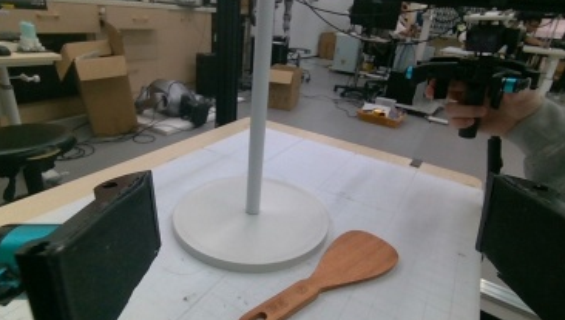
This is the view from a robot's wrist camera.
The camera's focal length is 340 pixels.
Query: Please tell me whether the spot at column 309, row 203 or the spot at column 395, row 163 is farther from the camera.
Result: The spot at column 395, row 163 is farther.
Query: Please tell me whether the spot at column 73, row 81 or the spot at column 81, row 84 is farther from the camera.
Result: The spot at column 73, row 81 is farther.
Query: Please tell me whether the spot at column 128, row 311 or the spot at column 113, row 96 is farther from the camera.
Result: The spot at column 113, row 96 is farther.
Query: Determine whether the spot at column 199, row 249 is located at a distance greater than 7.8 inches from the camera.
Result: Yes
